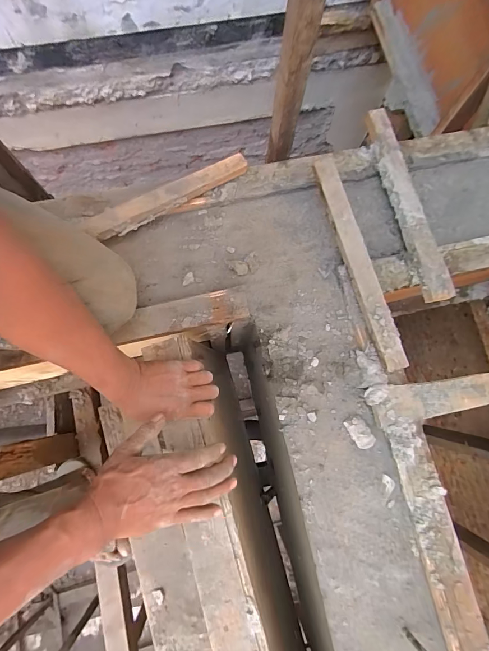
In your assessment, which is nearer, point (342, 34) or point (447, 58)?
point (447, 58)

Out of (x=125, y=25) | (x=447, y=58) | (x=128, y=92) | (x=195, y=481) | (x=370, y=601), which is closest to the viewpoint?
(x=195, y=481)

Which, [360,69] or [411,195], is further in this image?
[360,69]

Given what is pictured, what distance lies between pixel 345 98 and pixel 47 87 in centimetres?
120.4

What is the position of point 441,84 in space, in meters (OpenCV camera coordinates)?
(0.560, -0.687, 0.982)

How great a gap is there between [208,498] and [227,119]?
1.617 metres

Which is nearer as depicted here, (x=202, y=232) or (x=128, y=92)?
(x=202, y=232)

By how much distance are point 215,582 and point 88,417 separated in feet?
1.849

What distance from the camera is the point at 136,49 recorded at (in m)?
1.195

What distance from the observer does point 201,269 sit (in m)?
0.557

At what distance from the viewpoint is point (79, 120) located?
1466 mm

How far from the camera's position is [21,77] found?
3.909 feet

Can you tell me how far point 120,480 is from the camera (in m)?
0.368

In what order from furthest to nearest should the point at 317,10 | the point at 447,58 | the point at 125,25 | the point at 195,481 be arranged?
the point at 125,25, the point at 447,58, the point at 317,10, the point at 195,481

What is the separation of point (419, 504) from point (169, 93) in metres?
1.583

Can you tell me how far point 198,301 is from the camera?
20.91 inches

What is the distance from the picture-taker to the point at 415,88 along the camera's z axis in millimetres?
1054

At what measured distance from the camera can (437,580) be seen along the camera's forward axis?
18.23 inches

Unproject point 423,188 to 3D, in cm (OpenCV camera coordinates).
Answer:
(31.3, -24.0, 60.4)

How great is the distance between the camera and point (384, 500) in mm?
499

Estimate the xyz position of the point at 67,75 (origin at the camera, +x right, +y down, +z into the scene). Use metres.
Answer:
(-0.630, -0.886, 1.221)

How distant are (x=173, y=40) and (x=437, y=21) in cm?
82.7

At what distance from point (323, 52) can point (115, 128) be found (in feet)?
2.980
